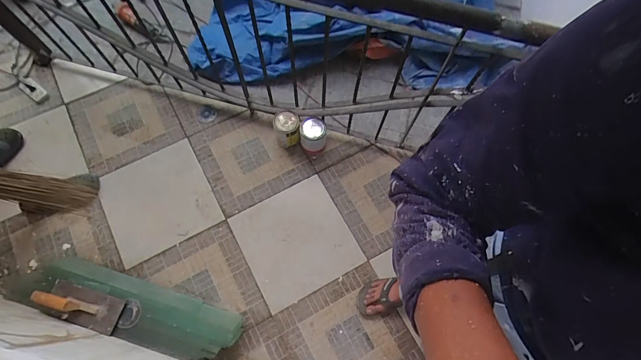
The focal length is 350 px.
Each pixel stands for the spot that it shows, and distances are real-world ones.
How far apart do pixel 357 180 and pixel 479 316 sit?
113.5 centimetres

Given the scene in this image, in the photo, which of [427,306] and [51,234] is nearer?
[427,306]

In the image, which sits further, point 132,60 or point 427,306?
point 132,60

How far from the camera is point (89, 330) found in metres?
1.05

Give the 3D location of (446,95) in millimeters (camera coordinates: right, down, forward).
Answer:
(372, -250, 1023)

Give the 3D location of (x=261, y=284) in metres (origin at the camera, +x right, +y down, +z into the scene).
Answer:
(-0.208, 0.371, 1.226)

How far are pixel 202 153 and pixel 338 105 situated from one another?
1.934 ft

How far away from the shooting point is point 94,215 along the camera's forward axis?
1.29 meters

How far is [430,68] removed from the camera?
1459 millimetres

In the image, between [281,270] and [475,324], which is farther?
[281,270]

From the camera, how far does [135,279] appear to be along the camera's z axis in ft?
3.90

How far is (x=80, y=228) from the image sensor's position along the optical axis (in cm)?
127.6

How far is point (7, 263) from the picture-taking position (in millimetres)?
1228

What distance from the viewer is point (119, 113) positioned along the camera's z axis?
1.45m

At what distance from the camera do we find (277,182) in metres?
1.36

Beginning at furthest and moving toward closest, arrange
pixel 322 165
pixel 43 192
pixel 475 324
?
pixel 322 165 > pixel 43 192 > pixel 475 324

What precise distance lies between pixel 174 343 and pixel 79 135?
0.94m

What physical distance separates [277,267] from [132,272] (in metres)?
0.52

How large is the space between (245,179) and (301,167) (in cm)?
22.6

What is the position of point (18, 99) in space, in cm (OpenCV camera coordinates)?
(-125.5, -33.6, 143.8)

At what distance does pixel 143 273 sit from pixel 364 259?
2.594ft

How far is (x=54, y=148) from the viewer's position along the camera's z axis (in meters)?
1.40

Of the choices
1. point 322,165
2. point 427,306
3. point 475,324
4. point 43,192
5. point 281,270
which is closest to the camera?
point 475,324
